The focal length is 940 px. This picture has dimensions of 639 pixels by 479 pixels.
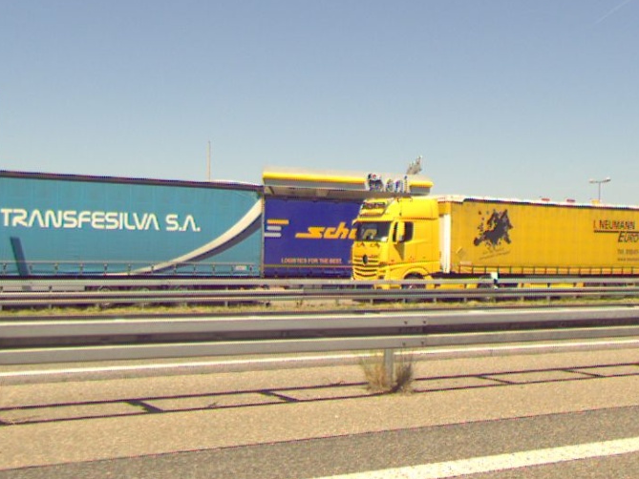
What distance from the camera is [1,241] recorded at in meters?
28.0

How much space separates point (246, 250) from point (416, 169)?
22.4 metres

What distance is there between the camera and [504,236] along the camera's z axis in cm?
3796

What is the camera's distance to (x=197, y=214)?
103 feet

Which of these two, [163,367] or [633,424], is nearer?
[633,424]

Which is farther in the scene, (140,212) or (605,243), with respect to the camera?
(605,243)

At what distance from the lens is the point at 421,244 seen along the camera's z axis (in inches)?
1409

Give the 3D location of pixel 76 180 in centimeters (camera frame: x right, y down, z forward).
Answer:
(-756, -175, 2914)

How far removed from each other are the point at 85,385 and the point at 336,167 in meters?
41.4

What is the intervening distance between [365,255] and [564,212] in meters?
9.73

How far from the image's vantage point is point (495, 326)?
956 centimetres

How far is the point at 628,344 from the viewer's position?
13.3 metres

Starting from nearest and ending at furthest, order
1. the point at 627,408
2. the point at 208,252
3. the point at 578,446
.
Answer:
1. the point at 578,446
2. the point at 627,408
3. the point at 208,252

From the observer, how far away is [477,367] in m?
10.6

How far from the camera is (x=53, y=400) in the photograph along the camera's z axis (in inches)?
316

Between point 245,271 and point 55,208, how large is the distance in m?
6.11

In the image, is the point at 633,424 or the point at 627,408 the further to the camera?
the point at 627,408

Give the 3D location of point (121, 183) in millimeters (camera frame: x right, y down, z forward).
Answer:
(-6311, -1729, 29905)

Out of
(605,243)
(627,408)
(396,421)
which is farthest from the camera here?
(605,243)

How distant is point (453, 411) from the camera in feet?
25.7

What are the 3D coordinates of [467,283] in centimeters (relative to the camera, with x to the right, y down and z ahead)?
(519, 151, 3319)

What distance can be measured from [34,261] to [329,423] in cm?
2307

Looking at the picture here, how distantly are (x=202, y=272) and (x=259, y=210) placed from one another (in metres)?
5.00
